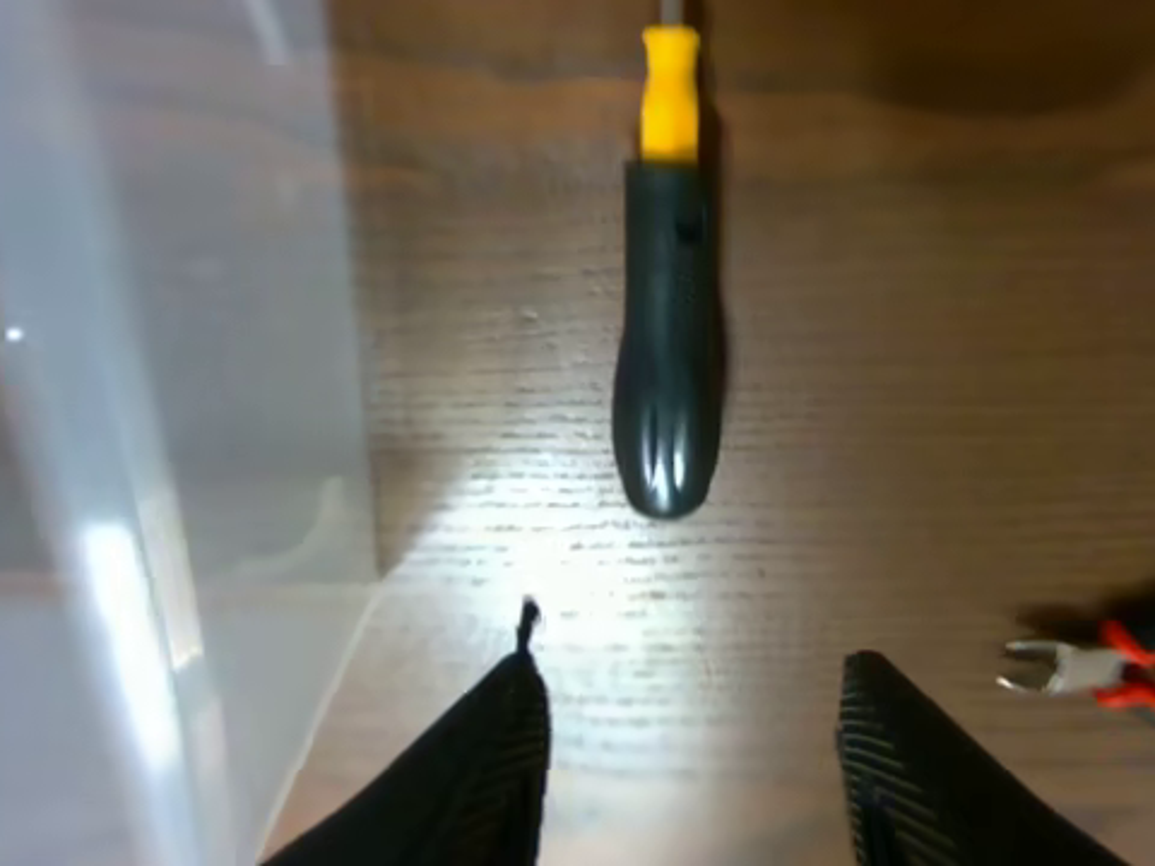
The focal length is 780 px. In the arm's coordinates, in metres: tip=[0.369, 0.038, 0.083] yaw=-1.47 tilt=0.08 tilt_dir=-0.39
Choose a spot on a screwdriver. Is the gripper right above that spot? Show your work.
Screwdriver: at (667, 386)
Where the gripper would land: (679, 466)
Gap right in the picture ≈ -0.002 m
Gap up in the picture ≈ 0.017 m
Picture right, in the arm's axes = (cos(yaw), sin(yaw)) = (cos(-1.47), sin(-1.47)) = (0.101, -0.995)
Picture up, in the arm's axes = (-sin(yaw), cos(yaw)) = (0.995, 0.101)
Move = gap right × picture right + gap up × picture up = -0.002 × (0.101, -0.995) + 0.017 × (0.995, 0.101) = (0.017, 0.004) m
New position = tip + move = (0.369, 0.038) + (0.017, 0.004) = (0.386, 0.042) m
Distance to move = √(0.017² + 0.004²) = 0.017 m
Lined up (within 0.02 m)? 0.017 < 0.02, so yes
